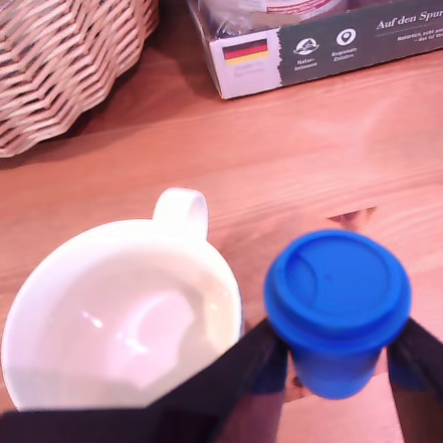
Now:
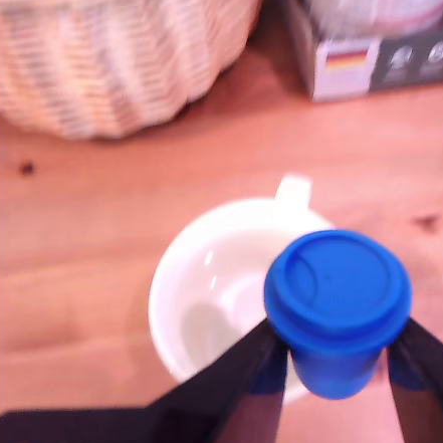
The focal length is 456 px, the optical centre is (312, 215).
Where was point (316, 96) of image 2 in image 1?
[224, 94]
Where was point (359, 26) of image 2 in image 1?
[251, 15]
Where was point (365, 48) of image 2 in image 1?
[263, 39]
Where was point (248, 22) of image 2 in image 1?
[139, 21]
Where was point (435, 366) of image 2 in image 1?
on the gripper
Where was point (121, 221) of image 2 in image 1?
[15, 249]
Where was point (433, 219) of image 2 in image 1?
[353, 215]
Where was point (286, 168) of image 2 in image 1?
[196, 175]
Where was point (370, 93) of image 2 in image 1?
[283, 85]
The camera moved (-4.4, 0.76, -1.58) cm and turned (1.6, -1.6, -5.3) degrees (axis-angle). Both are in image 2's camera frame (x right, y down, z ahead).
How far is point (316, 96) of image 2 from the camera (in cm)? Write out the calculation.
In image 1: (224, 94)
Lens distortion: small
Without the rotation = (224, 94) rotated by (-1.6, 1.6, 5.3) degrees = (249, 101)
Disparity in x = 249 - 316 = -67 px
Pixels from centre = 249 - 312 = -63 px
Depth = (focal length * move right - pixels from centre * move ahead) / disparity = (456 * (-4.4) - (-63) * (-1.58)) / (-67) = (-2006.4 - 99.54) / (-67) = -2105.94 / (-67) = 31.4 cm
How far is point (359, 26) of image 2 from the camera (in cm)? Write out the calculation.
In image 1: (251, 15)
Lens distortion: small
Without the rotation = (251, 15) rotated by (-1.6, 1.6, 5.3) degrees = (282, 26)
Disparity in x = 282 - 359 = -77 px
Pixels from centre = 282 - 312 = -30 px
Depth = (focal length * move right - pixels from centre * move ahead) / disparity = (456 * (-4.4) - (-30) * (-1.58)) / (-77) = (-2006.4 - 47.4) / (-77) = -2053.8 / (-77) = 26.7 cm
